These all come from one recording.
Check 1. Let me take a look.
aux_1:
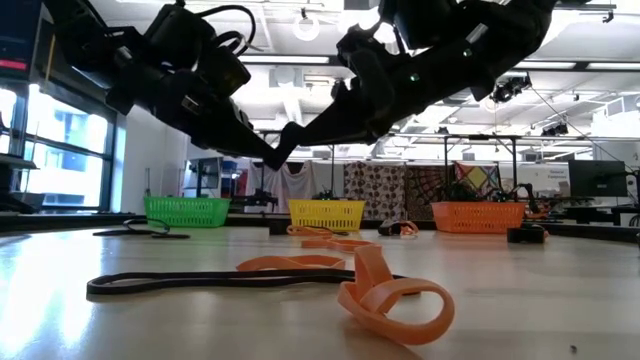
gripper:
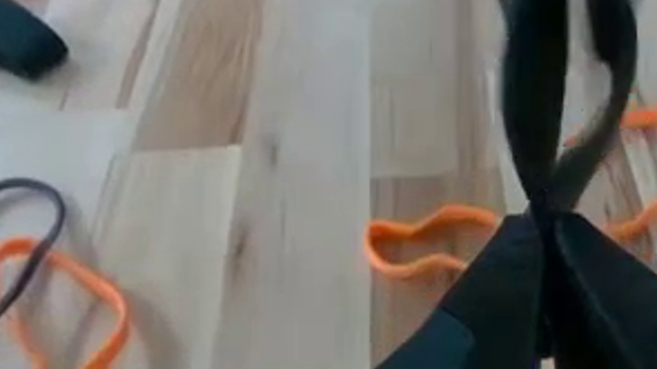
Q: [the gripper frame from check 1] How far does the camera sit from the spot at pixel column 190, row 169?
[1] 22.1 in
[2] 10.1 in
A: 2
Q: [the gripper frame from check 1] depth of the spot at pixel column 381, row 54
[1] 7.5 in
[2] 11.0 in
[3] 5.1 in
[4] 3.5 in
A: 2
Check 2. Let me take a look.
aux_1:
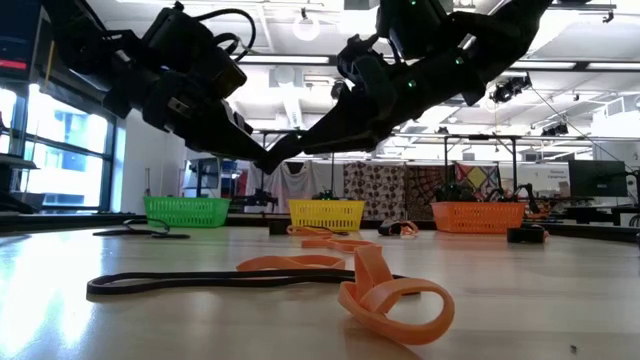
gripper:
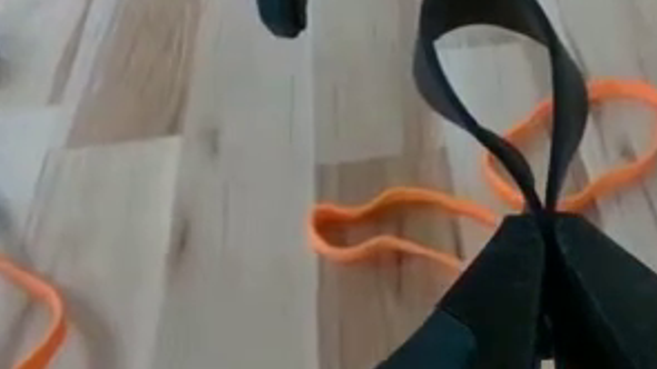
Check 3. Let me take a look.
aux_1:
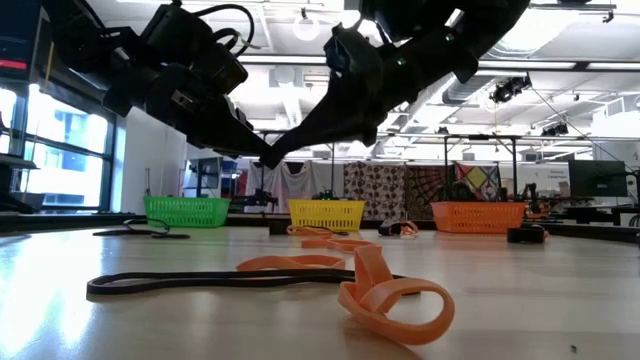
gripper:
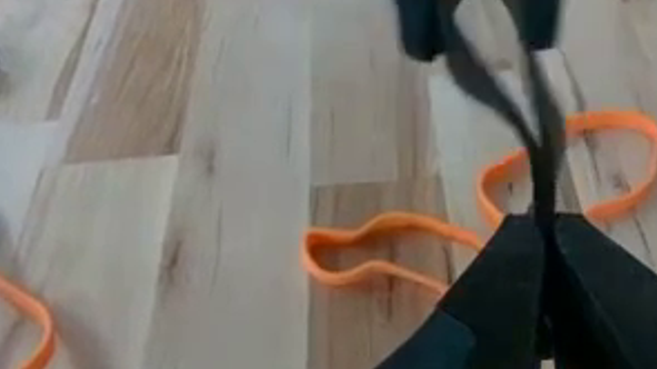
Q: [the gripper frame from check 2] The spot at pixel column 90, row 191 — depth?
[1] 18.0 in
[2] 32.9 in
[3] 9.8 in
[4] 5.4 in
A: 3
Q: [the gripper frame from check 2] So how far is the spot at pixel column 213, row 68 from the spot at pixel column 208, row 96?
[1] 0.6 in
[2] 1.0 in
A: 1
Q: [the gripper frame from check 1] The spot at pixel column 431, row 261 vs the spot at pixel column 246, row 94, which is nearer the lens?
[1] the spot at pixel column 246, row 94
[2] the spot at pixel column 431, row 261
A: 2
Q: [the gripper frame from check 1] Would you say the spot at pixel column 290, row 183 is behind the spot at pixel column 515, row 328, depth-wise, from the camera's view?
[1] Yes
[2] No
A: 1
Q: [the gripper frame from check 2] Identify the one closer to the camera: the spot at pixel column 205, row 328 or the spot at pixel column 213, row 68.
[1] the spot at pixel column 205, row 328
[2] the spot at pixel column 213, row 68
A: 1
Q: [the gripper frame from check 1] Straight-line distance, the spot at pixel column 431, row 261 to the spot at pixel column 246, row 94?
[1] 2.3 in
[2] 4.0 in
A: 2
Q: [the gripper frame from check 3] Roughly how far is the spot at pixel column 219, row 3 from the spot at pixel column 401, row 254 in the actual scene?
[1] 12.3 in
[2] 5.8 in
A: 2
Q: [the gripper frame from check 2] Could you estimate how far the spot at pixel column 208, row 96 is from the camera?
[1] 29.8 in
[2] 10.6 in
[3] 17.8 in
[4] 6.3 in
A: 2
